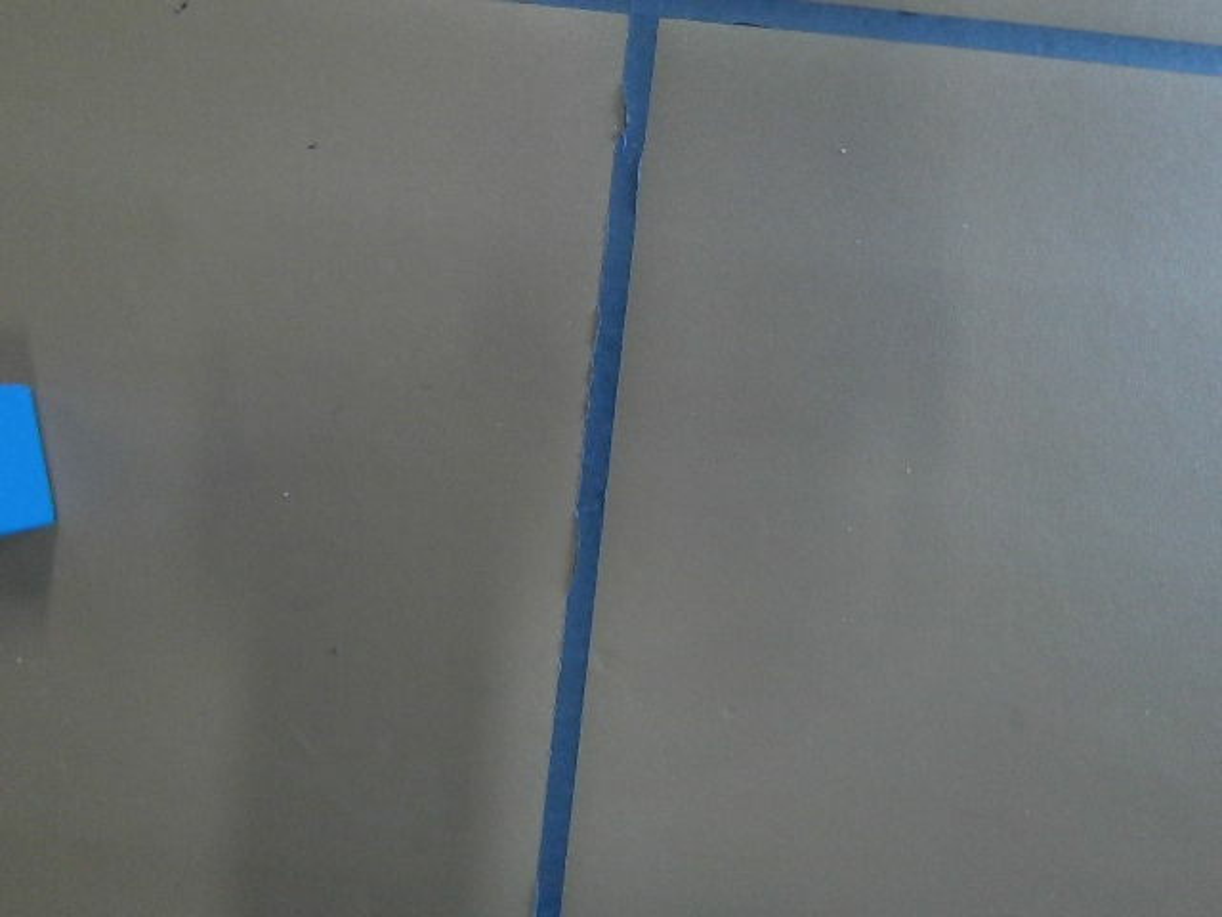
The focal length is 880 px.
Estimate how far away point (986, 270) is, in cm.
30.8
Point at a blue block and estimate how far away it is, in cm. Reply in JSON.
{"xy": [27, 505], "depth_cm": 29.9}
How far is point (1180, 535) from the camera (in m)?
0.31
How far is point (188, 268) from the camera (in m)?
0.31
